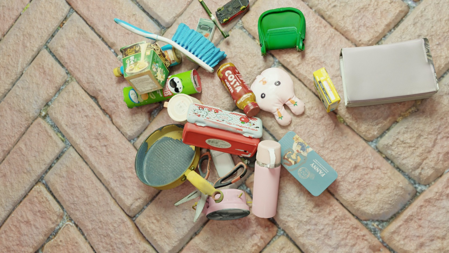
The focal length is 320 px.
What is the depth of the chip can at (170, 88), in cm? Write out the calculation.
Edges: (123, 97), (200, 80)
Physical size across the line of sight ~ 23.8 cm
Size in the image = sqrt((200 - 123)**2 + (97 - 80)**2) = 79 px
Distance from the camera = focal length * physical size / size in the image = 320 * 23.8 / 79 = 96.4 cm
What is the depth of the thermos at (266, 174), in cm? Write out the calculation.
Edges: (270, 140), (263, 218)
Physical size across the line of sight ~ 20.0 cm
Size in the image = sqrt((270 - 263)**2 + (218 - 140)**2) = 78 px
Distance from the camera = focal length * physical size / size in the image = 320 * 20.0 / 78 = 82.1 cm
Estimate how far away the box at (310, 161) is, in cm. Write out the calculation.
Edges: (279, 140), (327, 187)
Physical size across the line of sight ~ 17.7 cm
Size in the image = sqrt((327 - 279)**2 + (187 - 140)**2) = 67 px
Distance from the camera = focal length * physical size / size in the image = 320 * 17.7 / 67 = 84.5 cm
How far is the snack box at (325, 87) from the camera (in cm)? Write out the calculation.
Edges: (315, 71), (335, 109)
Physical size across the line of sight ~ 10.8 cm
Size in the image = sqrt((335 - 315)**2 + (109 - 71)**2) = 43 px
Distance from the camera = focal length * physical size / size in the image = 320 * 10.8 / 43 = 80.4 cm
